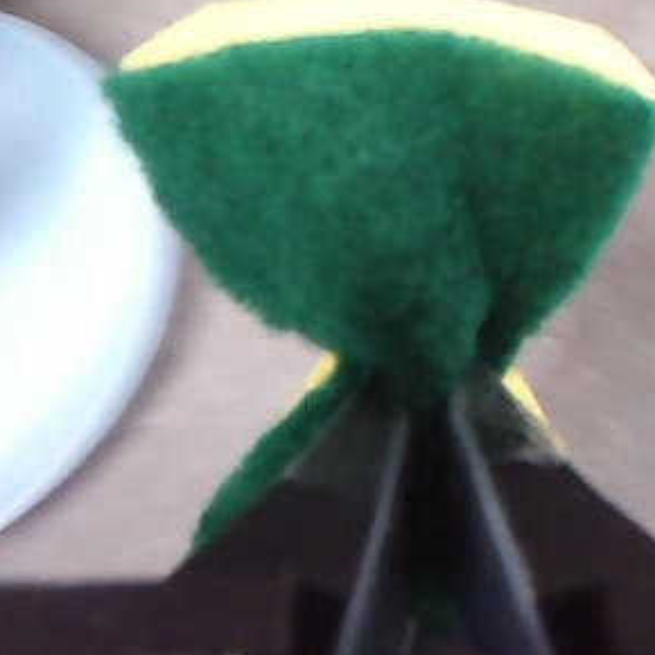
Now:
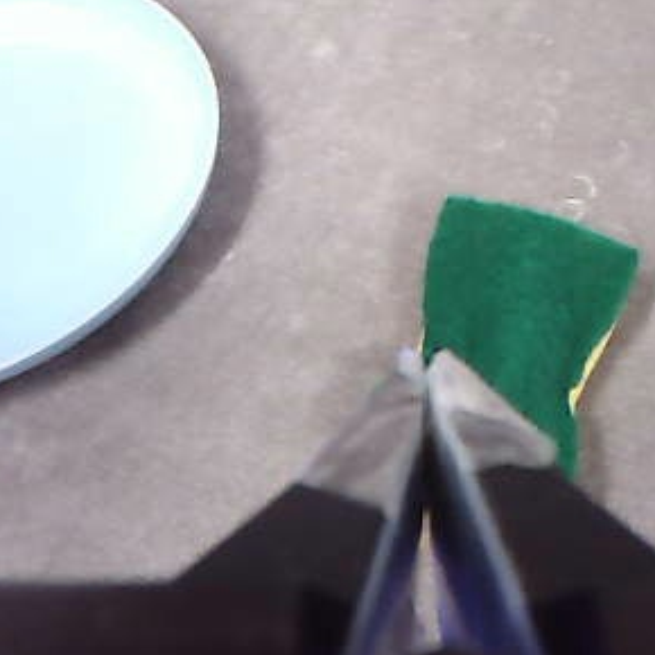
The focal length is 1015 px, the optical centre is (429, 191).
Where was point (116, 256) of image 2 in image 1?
[48, 395]
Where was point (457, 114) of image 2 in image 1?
hidden
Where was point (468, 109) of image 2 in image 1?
hidden
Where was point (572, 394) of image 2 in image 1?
hidden
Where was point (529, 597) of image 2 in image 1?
on the gripper
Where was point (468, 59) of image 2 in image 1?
hidden
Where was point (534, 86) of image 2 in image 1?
hidden
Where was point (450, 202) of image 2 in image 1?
hidden
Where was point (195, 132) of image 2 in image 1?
[140, 244]
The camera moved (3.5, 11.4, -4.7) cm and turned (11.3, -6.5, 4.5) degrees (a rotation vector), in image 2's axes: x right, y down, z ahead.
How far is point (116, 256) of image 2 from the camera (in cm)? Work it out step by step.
Same point in image 1: (48, 395)
Lens distortion: small
With the camera's turn undone = (48, 395) rotated by (-11.3, 6.5, -4.5) degrees = (180, 630)
Shift in y = 630 − 256 = 374 px
Pixels from centre = 630 − 191 = 439 px
Depth = (focal length × move down − pixels from centre × move ahead) ÷ shift = (1015 × 11.4 − 439 × (-4.7)) ÷ 374 = (11571 − (-2063.3)) ÷ 374 = 13634.3 ÷ 374 = 36.5 cm
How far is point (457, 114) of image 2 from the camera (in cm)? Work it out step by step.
Same point in image 1: hidden, so can't triangulate
Estimated depth ≈ 41.2 cm
